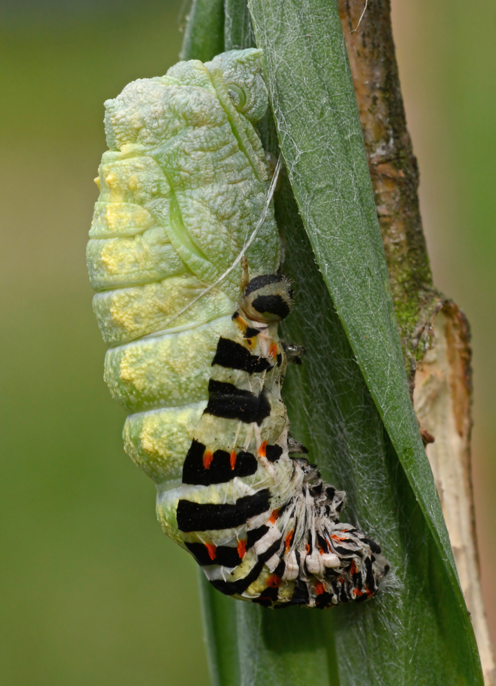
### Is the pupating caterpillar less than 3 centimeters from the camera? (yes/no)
No.

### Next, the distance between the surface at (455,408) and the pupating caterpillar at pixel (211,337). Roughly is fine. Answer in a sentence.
The pupating caterpillar at pixel (211,337) lies at a distance from the surface at (455,408) of about 2 centimeters.

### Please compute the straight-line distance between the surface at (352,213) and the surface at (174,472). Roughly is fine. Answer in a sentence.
Measured in 3D, the distance from the surface at (352,213) to the surface at (174,472) is 2 centimeters.

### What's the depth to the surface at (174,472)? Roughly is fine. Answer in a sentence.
The surface at (174,472) appears at a camera distance of 5 centimeters.

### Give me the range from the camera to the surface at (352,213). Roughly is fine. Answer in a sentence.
Along the camera's viewing axis, the surface at (352,213) is 5 centimeters out.

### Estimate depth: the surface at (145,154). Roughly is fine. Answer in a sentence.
From the lens, the surface at (145,154) is about 5 centimeters away.

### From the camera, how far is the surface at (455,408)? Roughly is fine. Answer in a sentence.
Measured from the camera, the surface at (455,408) is 6 centimeters away.

